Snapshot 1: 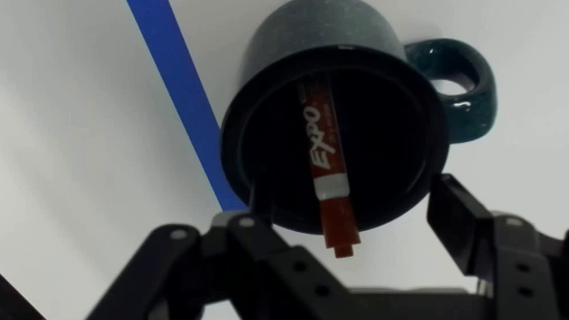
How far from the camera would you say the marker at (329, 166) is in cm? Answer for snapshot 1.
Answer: 20.5
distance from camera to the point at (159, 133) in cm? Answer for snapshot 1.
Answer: 29.2
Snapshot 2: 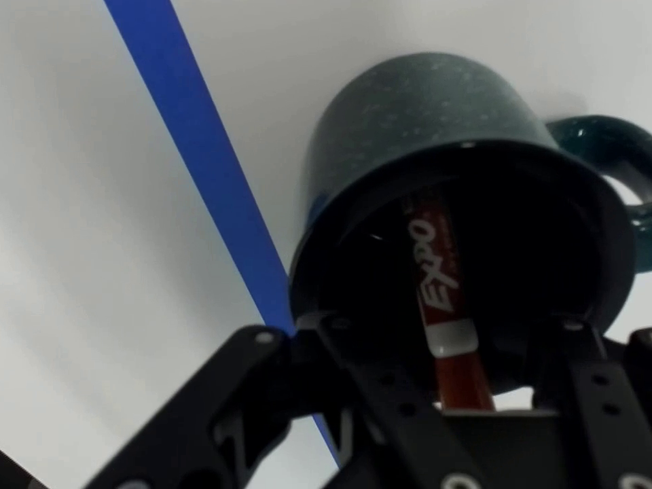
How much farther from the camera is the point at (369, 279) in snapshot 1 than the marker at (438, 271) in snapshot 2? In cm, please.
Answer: 21.0
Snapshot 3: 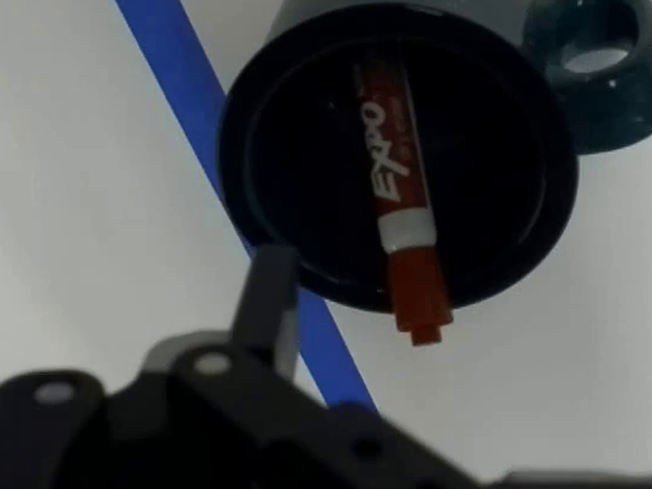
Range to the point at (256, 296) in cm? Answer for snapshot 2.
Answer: 27.1
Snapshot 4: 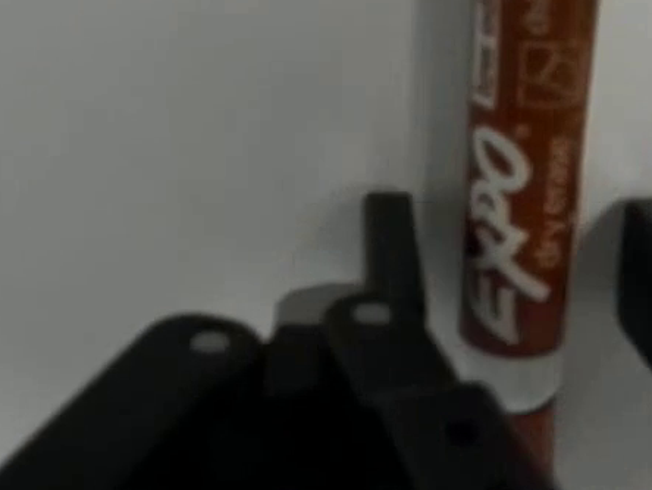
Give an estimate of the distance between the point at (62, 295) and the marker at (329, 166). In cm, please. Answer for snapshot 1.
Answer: 34.1
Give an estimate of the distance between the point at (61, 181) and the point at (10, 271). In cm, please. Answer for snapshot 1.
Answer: 13.9
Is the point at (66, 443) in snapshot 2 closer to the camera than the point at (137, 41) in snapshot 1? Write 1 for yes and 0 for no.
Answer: 0
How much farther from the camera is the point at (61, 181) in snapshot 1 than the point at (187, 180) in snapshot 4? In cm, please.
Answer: 15.0
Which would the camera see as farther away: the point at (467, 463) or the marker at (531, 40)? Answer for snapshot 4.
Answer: marker at (531, 40)
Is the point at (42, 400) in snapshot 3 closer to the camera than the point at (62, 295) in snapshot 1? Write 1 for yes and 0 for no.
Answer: 1
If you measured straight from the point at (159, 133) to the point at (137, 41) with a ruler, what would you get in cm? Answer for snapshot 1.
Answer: 6.7
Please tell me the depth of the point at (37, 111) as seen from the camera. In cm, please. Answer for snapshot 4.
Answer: 16.9
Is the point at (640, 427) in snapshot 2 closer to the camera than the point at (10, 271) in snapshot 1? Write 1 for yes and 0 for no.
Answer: 1
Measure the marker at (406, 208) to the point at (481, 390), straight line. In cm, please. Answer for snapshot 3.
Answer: 18.2
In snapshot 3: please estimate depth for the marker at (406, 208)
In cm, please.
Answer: 26.1
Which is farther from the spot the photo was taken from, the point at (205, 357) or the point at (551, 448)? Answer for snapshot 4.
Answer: point at (551, 448)
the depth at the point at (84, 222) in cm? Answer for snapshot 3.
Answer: 39.2
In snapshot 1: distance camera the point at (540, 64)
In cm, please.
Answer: 25.5
